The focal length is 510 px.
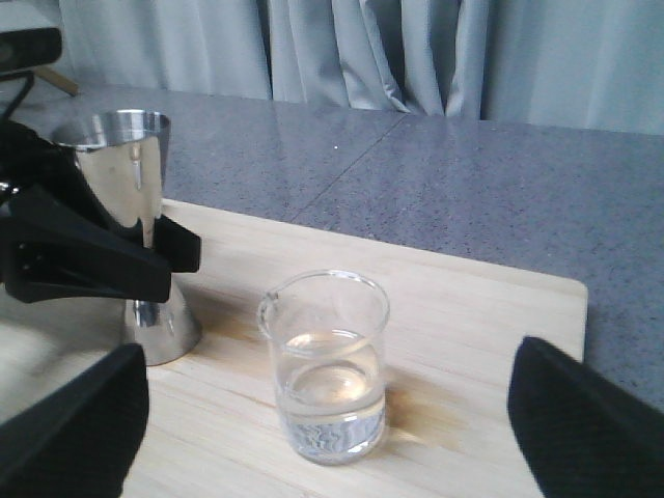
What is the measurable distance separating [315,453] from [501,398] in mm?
85

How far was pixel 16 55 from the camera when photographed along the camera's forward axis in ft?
0.678

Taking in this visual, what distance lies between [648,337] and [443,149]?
0.289 m

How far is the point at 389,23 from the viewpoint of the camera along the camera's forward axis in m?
0.583

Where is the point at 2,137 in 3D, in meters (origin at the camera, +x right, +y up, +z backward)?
(-0.149, 0.045, -0.229)

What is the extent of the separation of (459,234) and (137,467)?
0.310 m

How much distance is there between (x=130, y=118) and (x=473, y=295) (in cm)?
19.8

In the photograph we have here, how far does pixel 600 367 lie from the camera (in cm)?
26.0

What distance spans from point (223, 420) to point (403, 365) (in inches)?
3.35

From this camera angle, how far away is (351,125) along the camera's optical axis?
601 millimetres

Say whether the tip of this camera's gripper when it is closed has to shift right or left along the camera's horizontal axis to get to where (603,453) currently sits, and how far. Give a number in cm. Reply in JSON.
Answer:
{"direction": "right", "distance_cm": 4.0}

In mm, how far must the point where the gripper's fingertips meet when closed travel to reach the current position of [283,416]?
92

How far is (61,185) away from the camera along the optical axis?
0.236 meters

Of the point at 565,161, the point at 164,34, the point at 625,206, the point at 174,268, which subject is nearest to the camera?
the point at 174,268

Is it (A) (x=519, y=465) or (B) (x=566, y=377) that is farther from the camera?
(A) (x=519, y=465)

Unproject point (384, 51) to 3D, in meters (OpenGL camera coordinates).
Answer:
(0.057, 0.218, -0.596)

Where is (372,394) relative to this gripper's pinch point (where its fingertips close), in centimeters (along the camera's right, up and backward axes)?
(1.4, -2.8, -7.8)

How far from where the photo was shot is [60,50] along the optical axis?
228 mm

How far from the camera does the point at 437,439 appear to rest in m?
0.206

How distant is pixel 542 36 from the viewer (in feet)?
1.819

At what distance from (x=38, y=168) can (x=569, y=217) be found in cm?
35.3

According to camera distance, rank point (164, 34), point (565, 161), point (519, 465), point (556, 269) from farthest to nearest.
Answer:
point (164, 34) > point (565, 161) > point (556, 269) > point (519, 465)

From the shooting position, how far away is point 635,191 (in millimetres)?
423

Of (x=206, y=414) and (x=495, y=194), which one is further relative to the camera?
(x=495, y=194)

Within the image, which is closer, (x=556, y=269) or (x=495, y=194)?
(x=556, y=269)

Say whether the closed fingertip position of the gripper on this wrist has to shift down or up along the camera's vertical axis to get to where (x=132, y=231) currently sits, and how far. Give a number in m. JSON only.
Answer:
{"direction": "up", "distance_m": 0.034}

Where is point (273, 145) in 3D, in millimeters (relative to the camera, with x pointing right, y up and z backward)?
(-68, 101, -556)
